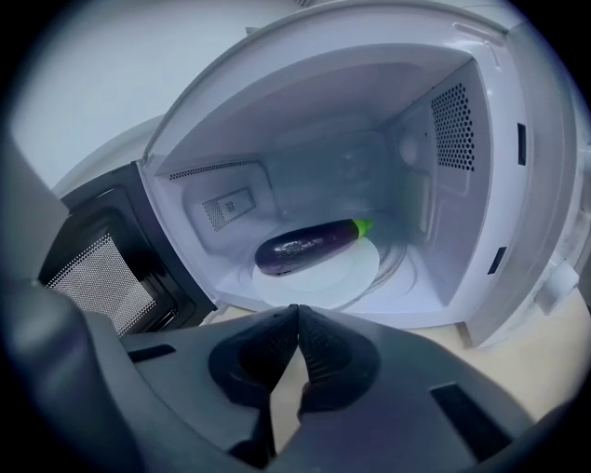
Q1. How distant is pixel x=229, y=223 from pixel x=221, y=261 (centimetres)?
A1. 7.0 centimeters

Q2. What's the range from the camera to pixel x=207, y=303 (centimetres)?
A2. 19.5 centimeters

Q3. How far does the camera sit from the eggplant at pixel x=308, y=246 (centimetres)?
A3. 17.0 centimeters

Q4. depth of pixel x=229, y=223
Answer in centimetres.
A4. 25.0 centimeters

